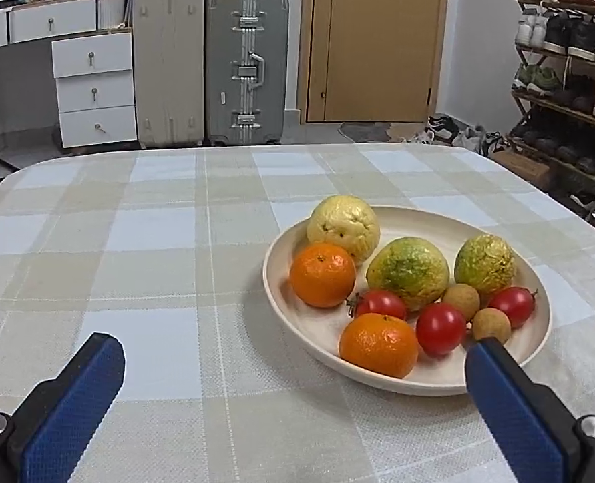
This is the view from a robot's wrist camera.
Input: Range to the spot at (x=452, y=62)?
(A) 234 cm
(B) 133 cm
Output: (A) 234 cm
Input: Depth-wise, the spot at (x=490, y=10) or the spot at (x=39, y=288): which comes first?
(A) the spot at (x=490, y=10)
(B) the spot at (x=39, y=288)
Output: (B) the spot at (x=39, y=288)
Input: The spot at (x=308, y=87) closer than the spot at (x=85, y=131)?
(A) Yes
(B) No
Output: (B) No
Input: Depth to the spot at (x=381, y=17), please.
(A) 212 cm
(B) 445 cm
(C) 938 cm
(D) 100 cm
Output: (A) 212 cm
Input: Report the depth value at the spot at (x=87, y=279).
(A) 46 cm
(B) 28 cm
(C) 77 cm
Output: (B) 28 cm
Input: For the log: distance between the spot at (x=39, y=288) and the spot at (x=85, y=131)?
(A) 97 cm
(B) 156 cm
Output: (B) 156 cm
